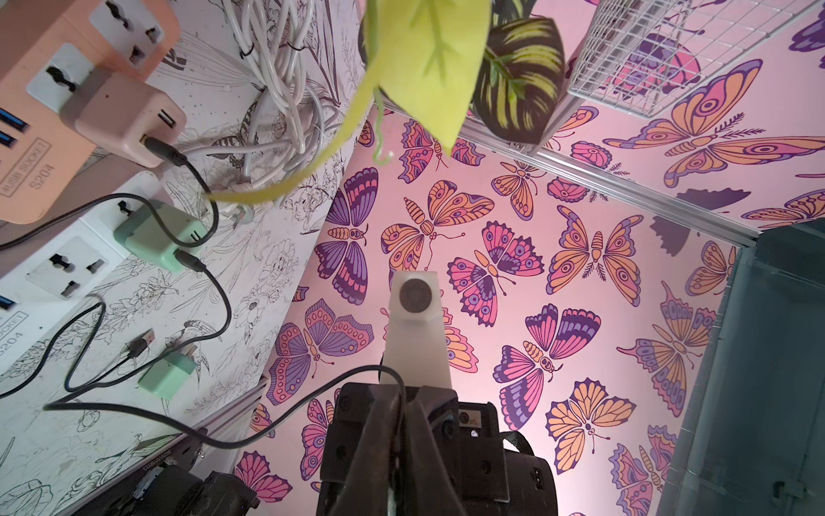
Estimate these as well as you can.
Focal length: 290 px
Question: If I'm the end effector, what's the offset to the green adapter at (139, 233) from my fingertips?
a. left: 19.5 centimetres, up: 0.2 centimetres and forward: 13.8 centimetres
b. right: 19.5 centimetres, up: 0.2 centimetres and forward: 13.8 centimetres
Answer: a.

Question: Relative to the gripper's current aim, how far over and up or down is the orange power strip?
a. left: 18.3 centimetres and up: 11.5 centimetres
b. right: 18.3 centimetres and up: 11.5 centimetres
c. left: 18.3 centimetres and down: 11.5 centimetres
d. right: 18.3 centimetres and down: 11.5 centimetres
Answer: a.

Question: 20 centimetres forward along the gripper axis — would that still leave it short of the orange power strip?
a. Yes
b. No
Answer: b.

